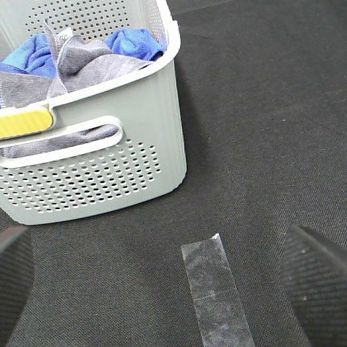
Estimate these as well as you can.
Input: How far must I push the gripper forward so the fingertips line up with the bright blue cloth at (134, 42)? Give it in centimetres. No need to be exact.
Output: 43 centimetres
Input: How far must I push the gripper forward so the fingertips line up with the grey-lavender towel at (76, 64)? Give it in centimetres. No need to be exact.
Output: 36 centimetres
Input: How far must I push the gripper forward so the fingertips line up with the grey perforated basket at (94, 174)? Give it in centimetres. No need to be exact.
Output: 24 centimetres
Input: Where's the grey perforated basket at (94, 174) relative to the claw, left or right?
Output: left
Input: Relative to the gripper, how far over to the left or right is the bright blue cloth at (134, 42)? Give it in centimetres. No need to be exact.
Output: left 3 centimetres
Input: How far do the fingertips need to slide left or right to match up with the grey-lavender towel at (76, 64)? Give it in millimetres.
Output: left 98 millimetres
